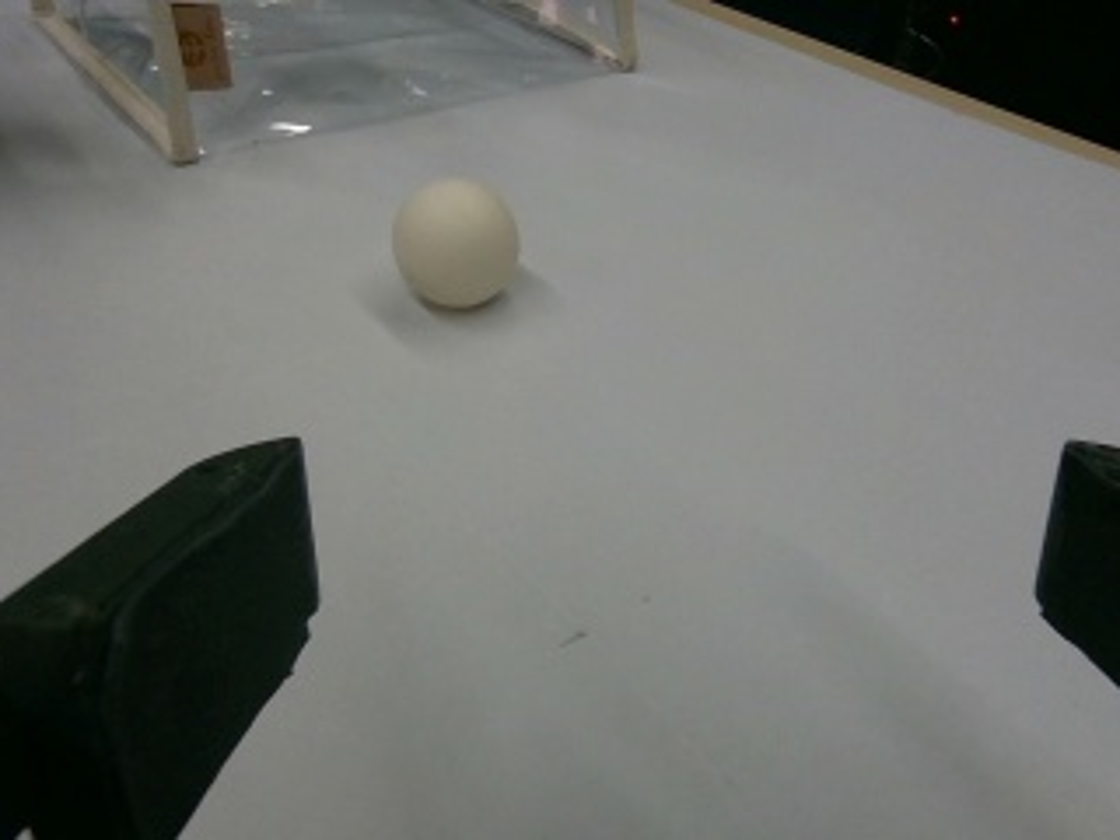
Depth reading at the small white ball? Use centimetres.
That's 22.7 centimeters.
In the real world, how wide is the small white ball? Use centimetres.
3.9 centimeters or so.
